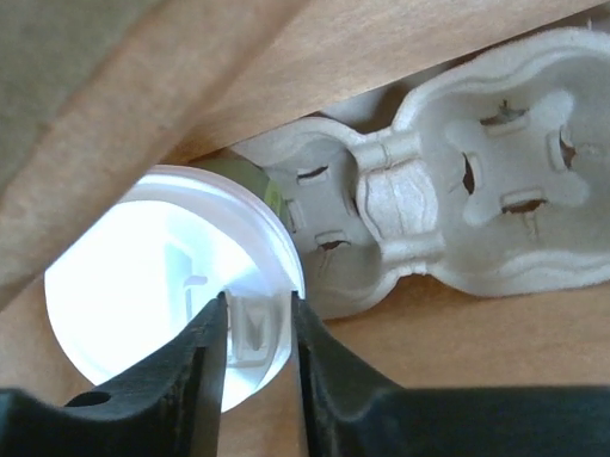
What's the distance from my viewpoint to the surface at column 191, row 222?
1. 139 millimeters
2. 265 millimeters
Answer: 1
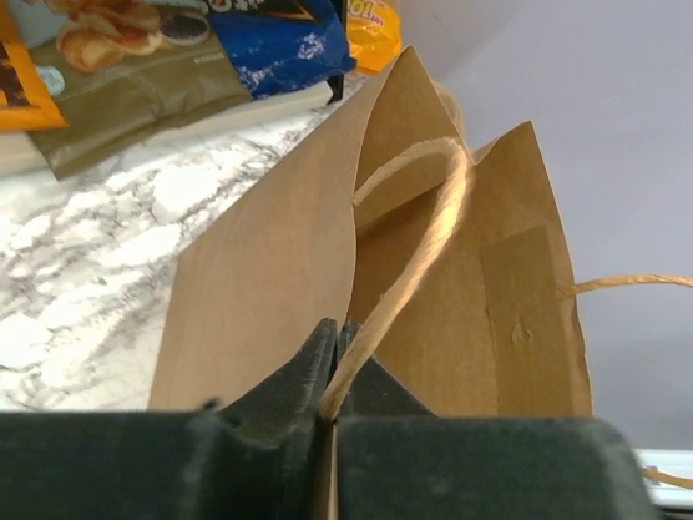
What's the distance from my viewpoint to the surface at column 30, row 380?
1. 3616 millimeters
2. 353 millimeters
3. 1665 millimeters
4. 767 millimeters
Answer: 2
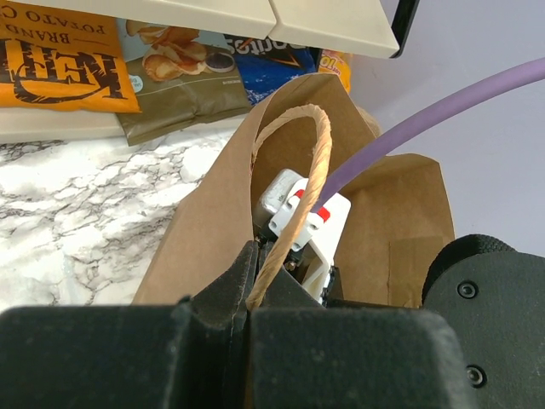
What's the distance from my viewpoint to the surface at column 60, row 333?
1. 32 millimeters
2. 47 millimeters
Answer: 1
